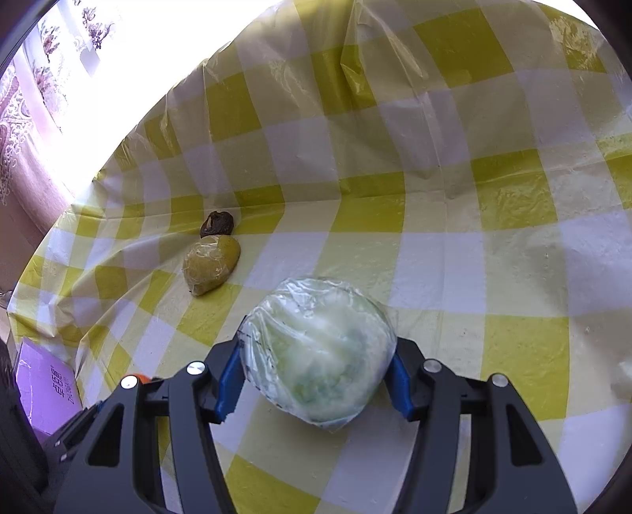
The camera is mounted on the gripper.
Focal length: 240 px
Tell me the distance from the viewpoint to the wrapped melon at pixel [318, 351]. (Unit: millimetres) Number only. 85
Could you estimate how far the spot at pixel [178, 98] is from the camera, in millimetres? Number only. 178
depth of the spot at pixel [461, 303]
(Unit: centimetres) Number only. 11.4
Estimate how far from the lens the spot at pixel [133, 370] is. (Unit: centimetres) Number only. 17.8
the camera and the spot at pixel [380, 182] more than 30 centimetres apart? nope
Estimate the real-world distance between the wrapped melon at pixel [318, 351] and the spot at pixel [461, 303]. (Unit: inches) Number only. 3.3
